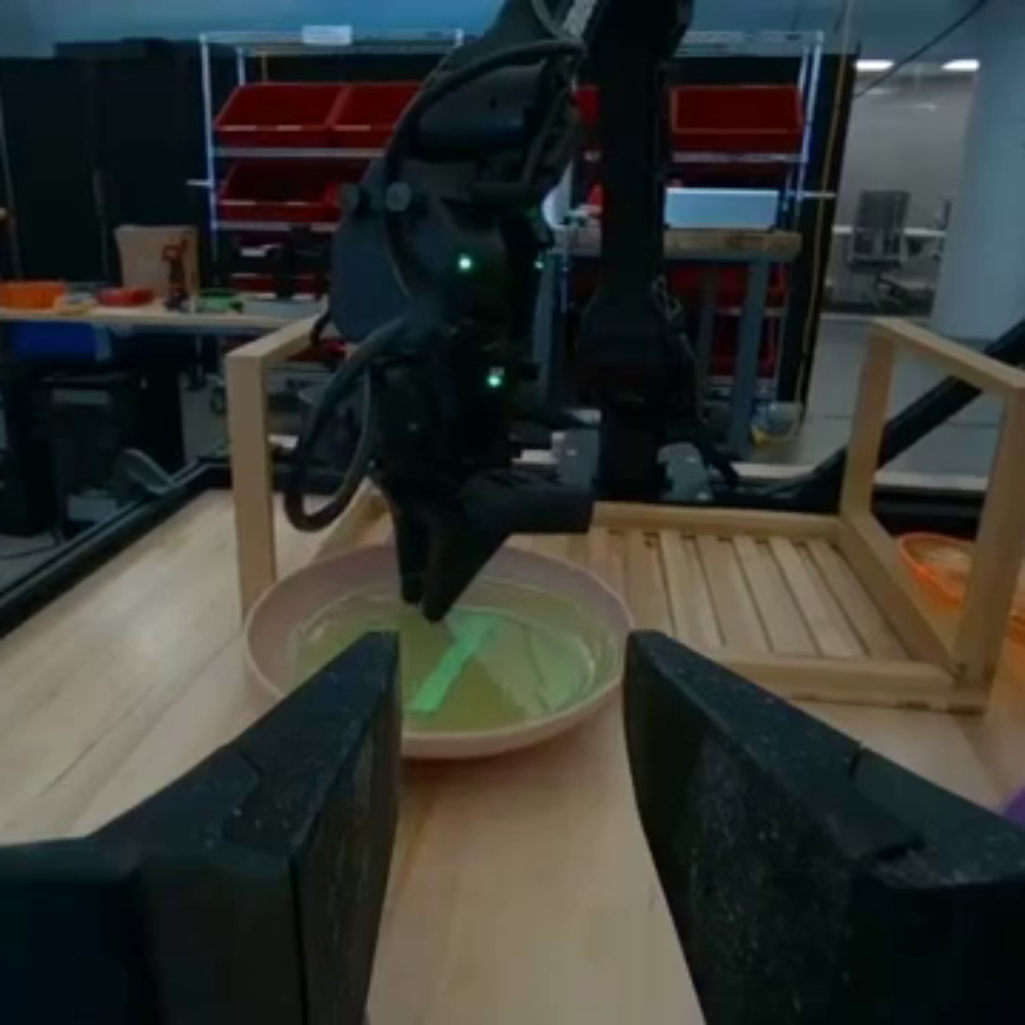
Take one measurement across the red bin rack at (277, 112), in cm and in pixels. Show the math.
Physical span ~ 39.5 cm
Edge pixels: (220, 115), (328, 115)
Apparent span = 328 - 220 = 108 px
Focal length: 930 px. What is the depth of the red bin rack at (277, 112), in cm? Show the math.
Distance from the camera = focal length * physical span / apparent span = 930 * 39.5 / 108 = 340.1 cm
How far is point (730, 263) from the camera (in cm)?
275.2
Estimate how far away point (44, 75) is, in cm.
369.6
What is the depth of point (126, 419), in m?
3.115
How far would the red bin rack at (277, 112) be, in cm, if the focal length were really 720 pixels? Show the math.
Distance from the camera = focal length * physical span / apparent span = 720 * 39.5 / 108 = 263.3 cm
